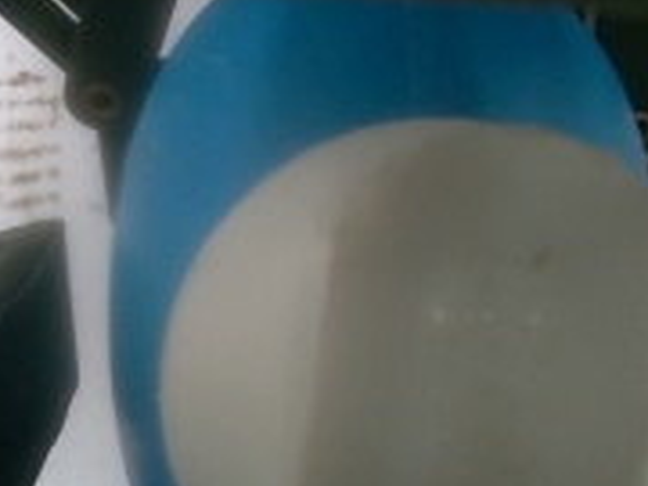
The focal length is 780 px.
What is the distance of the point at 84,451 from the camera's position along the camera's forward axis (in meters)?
0.351

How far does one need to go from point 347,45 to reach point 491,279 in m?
0.030

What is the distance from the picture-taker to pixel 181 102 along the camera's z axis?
85 mm

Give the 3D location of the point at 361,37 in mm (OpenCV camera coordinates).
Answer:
(4, -21, 81)

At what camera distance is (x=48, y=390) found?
0.120 metres

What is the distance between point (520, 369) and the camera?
66 millimetres

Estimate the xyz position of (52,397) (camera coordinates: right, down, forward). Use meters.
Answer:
(-0.044, 0.025, 0.122)

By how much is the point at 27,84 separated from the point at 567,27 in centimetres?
30.8

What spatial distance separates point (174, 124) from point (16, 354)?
46 mm

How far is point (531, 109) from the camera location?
8.1 cm

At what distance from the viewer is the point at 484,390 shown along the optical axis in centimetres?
6.6

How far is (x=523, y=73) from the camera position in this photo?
0.268ft

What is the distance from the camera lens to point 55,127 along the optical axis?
1.133 feet
